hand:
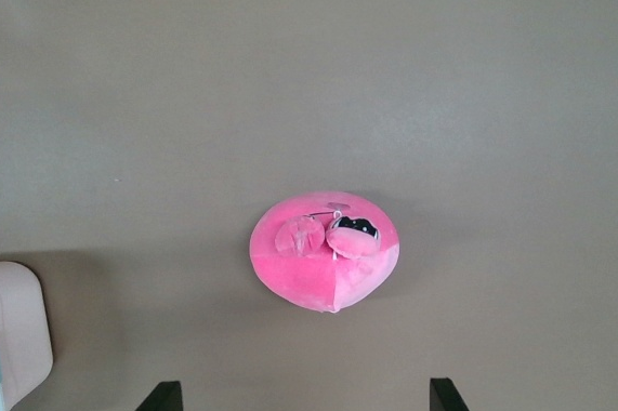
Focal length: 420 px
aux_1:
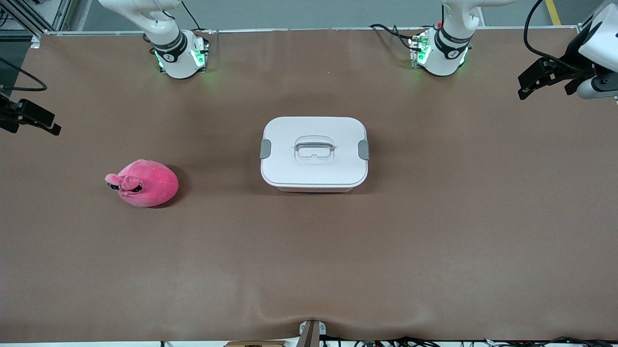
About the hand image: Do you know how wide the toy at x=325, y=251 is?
16.2 cm

